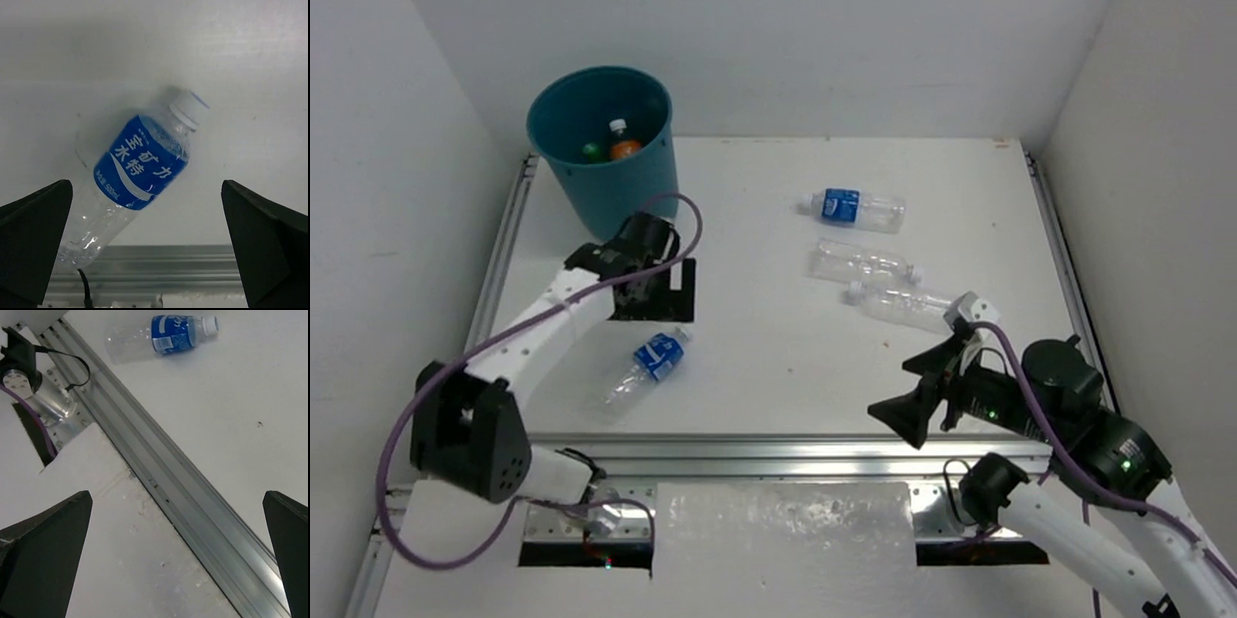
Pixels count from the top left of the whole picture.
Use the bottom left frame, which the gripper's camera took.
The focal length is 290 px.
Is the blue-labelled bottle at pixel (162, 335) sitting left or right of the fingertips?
The blue-labelled bottle at pixel (162, 335) lies to the gripper's left.
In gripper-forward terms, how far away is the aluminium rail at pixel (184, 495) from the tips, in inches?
The forward offset of the aluminium rail at pixel (184, 495) from the gripper's fingertips along the gripper's axis is 6.2 in.
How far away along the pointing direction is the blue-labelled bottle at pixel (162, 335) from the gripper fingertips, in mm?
Looking down the gripper's axis, the fingertips are behind the blue-labelled bottle at pixel (162, 335) by 393 mm.
